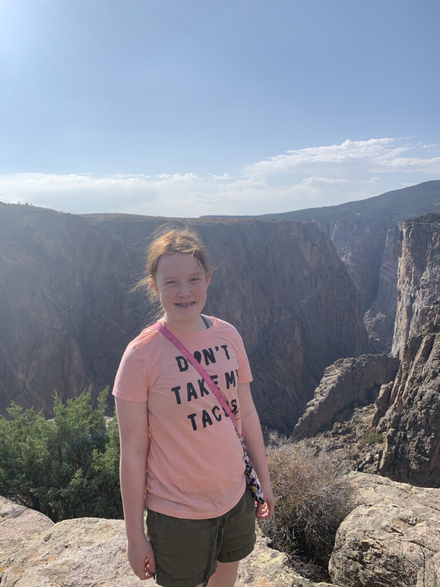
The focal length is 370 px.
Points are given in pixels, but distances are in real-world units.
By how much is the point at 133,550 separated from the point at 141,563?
9 cm

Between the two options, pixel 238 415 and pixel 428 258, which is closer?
pixel 238 415

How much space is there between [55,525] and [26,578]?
926 mm

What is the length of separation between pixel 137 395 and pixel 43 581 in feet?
6.37

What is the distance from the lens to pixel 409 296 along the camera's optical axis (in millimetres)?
41656

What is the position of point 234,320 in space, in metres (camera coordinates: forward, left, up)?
(47.22, -1.77, -3.37)

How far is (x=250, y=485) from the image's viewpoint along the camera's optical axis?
2447 mm

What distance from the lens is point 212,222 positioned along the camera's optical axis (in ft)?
174

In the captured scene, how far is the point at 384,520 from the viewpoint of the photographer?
396cm

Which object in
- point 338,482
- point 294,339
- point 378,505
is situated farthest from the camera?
point 294,339

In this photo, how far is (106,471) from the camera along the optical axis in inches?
221

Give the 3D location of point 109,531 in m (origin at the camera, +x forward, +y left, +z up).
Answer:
(3.50, 1.03, -2.23)

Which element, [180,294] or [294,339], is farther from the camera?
[294,339]

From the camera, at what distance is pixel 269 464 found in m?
6.14

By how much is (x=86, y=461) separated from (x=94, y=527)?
267cm

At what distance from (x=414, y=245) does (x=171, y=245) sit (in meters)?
48.7

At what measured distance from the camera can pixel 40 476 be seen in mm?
5801

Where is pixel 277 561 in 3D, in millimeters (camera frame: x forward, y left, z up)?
(3168, -488, -2272)

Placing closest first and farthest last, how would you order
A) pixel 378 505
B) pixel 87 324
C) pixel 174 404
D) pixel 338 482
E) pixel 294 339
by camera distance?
pixel 174 404 < pixel 378 505 < pixel 338 482 < pixel 87 324 < pixel 294 339

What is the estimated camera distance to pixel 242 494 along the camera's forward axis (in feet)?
7.45

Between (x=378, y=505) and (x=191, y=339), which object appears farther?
(x=378, y=505)

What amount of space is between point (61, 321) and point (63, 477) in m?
32.8

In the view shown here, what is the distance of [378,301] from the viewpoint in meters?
74.9
